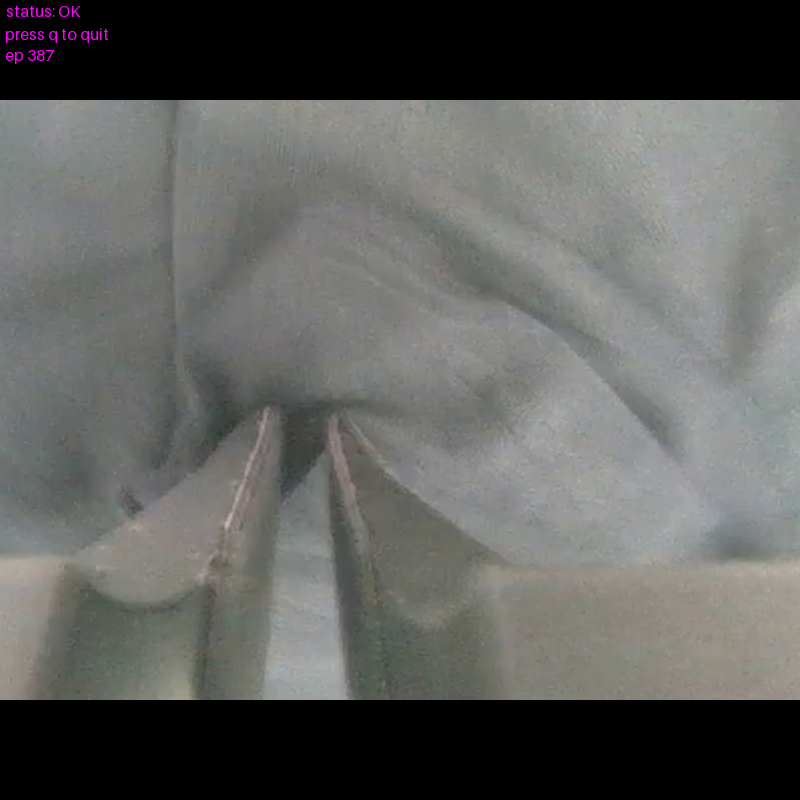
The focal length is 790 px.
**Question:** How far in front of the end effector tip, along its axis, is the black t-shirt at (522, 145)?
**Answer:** Close to 1.2 cm.

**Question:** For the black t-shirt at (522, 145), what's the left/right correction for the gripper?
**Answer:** 3.3 cm to the right, more or less.

